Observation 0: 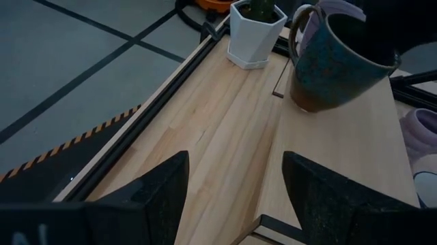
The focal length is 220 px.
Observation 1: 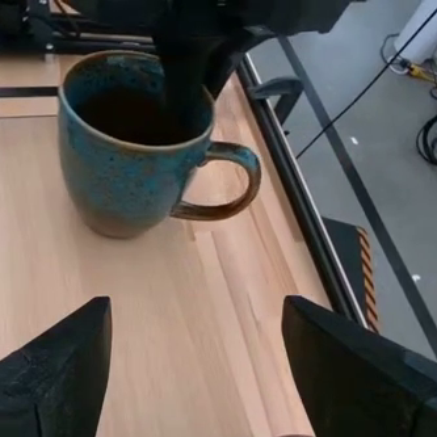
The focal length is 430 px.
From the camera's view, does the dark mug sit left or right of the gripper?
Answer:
left
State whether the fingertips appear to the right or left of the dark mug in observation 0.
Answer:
left
